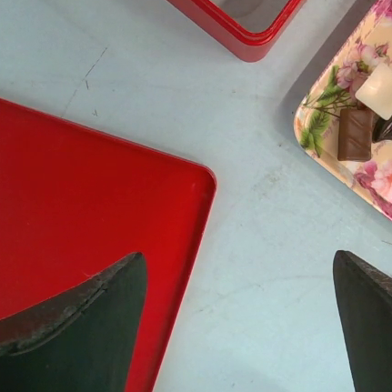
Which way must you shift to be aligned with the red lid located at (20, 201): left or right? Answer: Left.
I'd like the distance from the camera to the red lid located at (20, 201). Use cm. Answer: 28.2cm.
